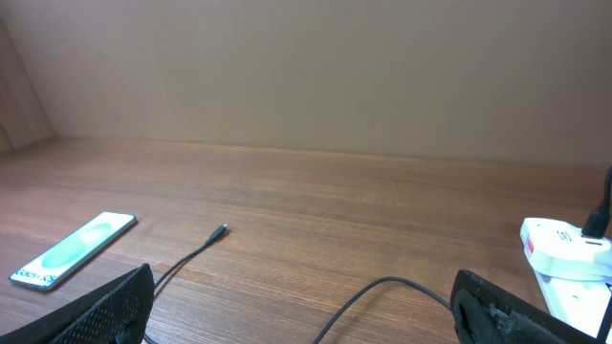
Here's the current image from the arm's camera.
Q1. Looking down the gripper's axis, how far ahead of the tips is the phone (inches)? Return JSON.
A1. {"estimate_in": 9.5}

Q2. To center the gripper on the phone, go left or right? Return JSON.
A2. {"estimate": "left"}

